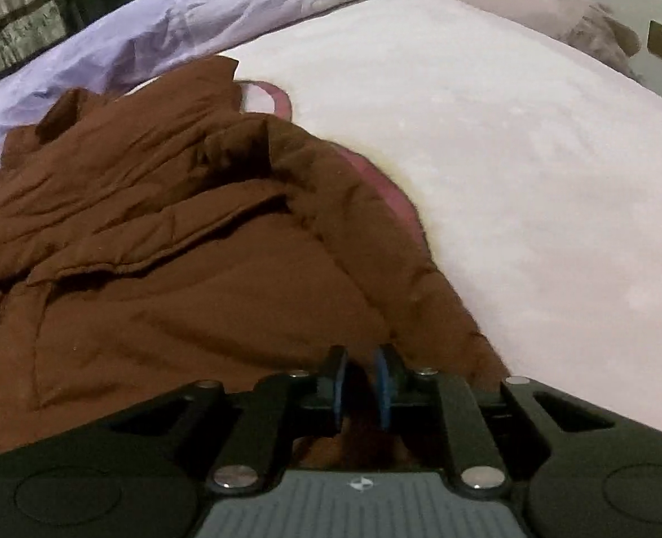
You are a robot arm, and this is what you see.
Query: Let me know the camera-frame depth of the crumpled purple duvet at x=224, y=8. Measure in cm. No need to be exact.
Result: 52 cm.
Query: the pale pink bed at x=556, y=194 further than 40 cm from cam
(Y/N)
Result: N.
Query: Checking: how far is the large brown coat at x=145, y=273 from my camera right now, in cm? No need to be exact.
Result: 21 cm.
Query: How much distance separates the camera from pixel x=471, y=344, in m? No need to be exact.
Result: 0.13 m.
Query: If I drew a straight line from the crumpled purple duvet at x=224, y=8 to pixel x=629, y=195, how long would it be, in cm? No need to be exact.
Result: 57 cm.
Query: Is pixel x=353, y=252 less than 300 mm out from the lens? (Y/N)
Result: Y.
